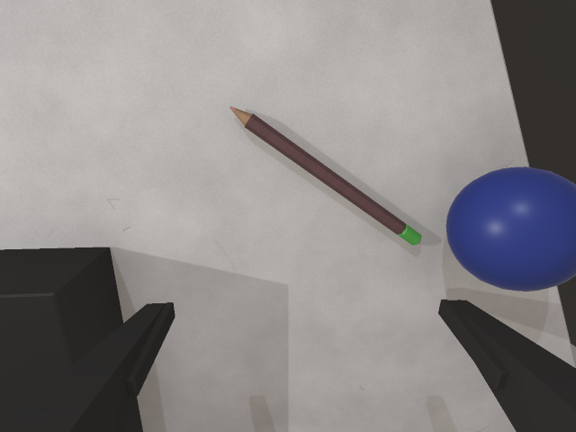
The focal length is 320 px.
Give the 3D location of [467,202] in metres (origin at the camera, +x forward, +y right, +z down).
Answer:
(0.142, 0.080, -0.006)

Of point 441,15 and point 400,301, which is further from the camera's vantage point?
point 400,301

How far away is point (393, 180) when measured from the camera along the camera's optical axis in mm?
167

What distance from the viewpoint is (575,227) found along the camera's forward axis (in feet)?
0.395

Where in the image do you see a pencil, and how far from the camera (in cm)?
(327,175), 15.7 cm

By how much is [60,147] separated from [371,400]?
232 mm

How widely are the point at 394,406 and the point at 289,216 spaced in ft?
0.500

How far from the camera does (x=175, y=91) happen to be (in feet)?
0.484

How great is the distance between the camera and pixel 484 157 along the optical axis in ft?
0.547

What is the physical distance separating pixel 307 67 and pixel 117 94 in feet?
0.288

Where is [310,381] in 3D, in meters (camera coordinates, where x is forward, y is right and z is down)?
(0.203, 0.015, 0.105)

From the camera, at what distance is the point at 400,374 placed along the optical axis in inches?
8.13

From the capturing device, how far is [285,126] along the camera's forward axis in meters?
0.155

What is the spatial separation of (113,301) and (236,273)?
0.216 feet

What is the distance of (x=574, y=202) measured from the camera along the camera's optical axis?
123mm

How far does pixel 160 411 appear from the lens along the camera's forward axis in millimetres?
202

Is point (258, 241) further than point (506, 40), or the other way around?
point (506, 40)

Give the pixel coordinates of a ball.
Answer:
[516, 229]

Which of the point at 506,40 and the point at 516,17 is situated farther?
the point at 506,40
